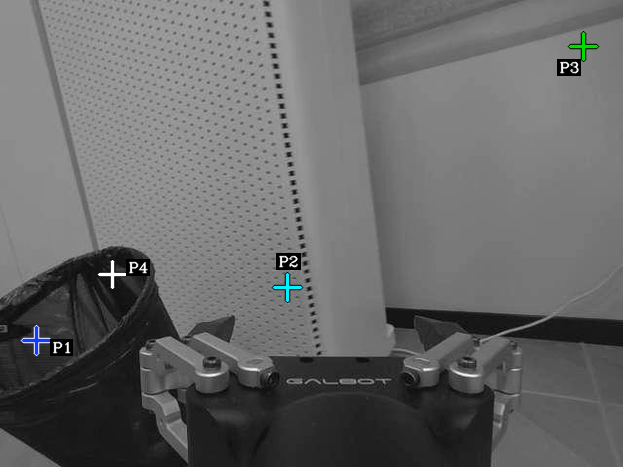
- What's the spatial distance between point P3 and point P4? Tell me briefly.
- From point P3 to point P4 it is 92.0 centimeters.
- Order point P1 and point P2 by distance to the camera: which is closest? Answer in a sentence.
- Of point P1 and point P2, nearest the camera position is point P1.
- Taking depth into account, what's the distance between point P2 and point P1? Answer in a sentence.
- Measured in 3D, the distance from point P2 to point P1 is 34.4 centimeters.
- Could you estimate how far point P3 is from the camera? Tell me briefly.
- Measured from the camera, point P3 is 72.0 centimeters away.
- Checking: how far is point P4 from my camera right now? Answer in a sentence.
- The photo places point P4 at a depth of 51.6 centimeters.
